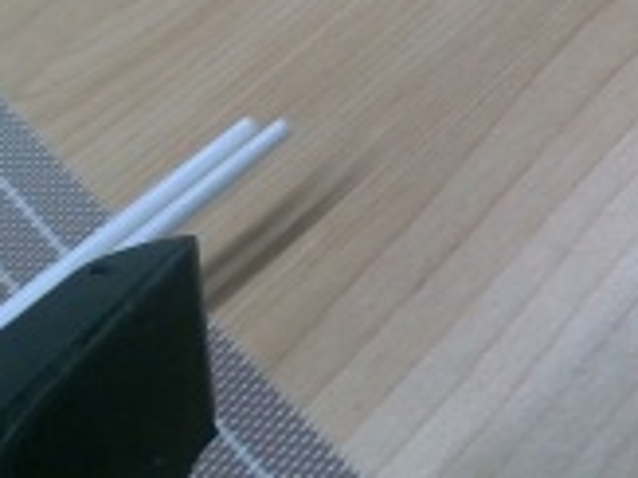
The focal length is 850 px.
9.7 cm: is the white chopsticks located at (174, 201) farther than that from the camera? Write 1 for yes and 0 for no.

1

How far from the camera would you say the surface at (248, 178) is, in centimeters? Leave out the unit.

19.3

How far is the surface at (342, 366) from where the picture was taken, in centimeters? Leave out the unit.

16.8

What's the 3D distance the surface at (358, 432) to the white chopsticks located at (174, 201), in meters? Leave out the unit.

0.057

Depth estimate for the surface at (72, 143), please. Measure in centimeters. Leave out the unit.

21.4

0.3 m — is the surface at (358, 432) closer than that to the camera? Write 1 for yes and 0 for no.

1

